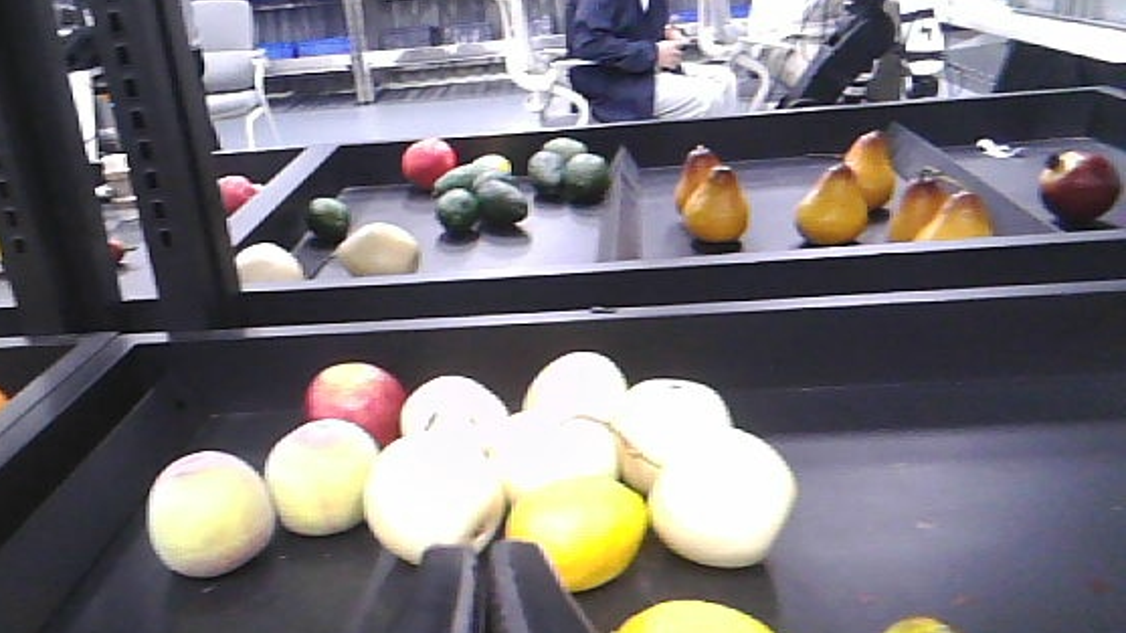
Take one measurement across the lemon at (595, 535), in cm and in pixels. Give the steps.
True size ≈ 6.7 cm
Opposite edges: (540, 486), (627, 564)
Size in pixels = √((627 - 540)² + (564 - 486)²) = 117 px
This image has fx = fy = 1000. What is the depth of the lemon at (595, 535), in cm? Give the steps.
Distance from the camera = focal length × true size / size in pixels = 1000 × 6.7 / 117 = 57.3 cm
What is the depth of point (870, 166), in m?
1.189
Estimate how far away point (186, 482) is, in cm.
62.4
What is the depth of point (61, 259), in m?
0.893
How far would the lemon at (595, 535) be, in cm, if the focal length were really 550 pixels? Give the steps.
Distance from the camera = focal length × true size / size in pixels = 550 × 6.7 / 117 = 31.5 cm
